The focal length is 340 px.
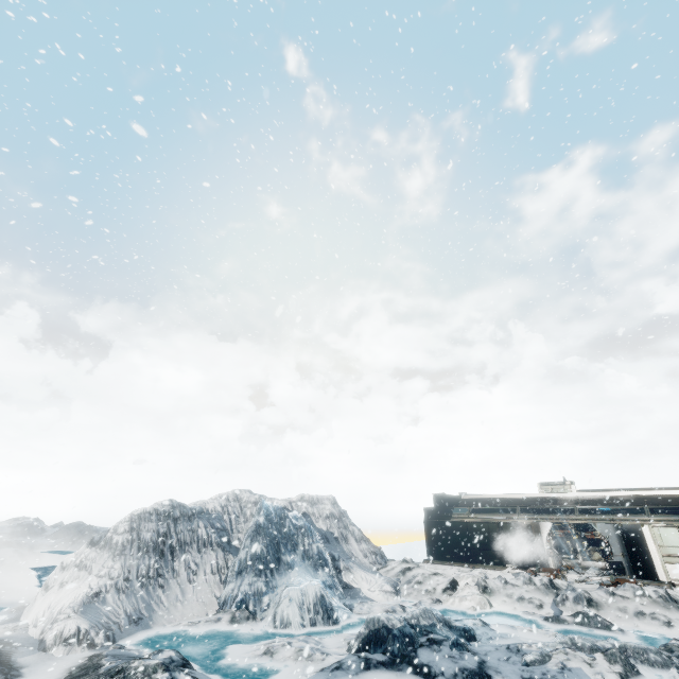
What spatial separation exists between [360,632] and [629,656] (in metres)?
9.13

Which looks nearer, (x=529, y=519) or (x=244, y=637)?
(x=244, y=637)

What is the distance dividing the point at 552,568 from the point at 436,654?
566 inches

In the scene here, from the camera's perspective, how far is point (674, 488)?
23.6 metres

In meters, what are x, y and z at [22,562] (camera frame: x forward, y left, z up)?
(30.23, 28.20, -19.89)

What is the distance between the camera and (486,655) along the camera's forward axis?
11.8 metres

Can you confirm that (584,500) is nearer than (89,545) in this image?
No

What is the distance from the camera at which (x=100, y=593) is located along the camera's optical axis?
15.1 metres

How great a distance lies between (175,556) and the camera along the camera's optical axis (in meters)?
18.9

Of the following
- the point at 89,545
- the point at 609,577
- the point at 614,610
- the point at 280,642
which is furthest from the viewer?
the point at 609,577

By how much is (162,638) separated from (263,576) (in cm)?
530

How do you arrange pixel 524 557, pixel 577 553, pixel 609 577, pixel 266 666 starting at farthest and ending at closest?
1. pixel 577 553
2. pixel 524 557
3. pixel 609 577
4. pixel 266 666

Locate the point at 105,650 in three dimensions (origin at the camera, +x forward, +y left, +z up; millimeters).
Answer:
(12430, 8565, -11400)

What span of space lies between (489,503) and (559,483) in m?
5.92

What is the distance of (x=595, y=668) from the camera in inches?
419

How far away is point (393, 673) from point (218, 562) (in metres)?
12.8

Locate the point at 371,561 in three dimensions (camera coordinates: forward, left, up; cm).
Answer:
(2456, -234, -1608)

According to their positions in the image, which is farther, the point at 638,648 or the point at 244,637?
the point at 244,637

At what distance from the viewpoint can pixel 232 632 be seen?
1465cm

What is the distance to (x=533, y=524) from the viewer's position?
892 inches

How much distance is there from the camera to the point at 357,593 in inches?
777

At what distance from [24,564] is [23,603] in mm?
16470

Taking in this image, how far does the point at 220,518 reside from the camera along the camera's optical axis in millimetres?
23281
